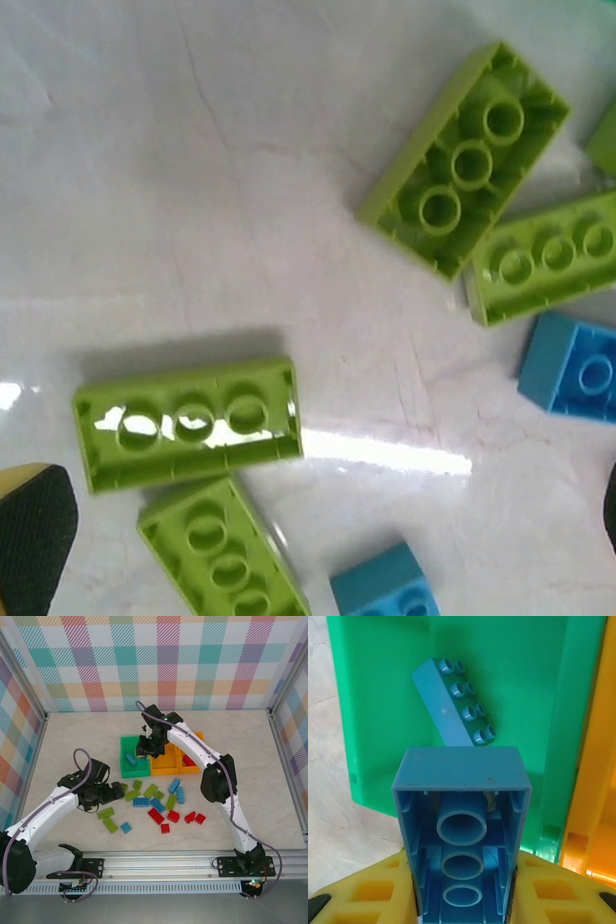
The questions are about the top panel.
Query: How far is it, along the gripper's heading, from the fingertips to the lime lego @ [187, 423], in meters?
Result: 0.064 meters forward.
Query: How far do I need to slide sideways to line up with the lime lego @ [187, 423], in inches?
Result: Close to 1.8 inches to the left.
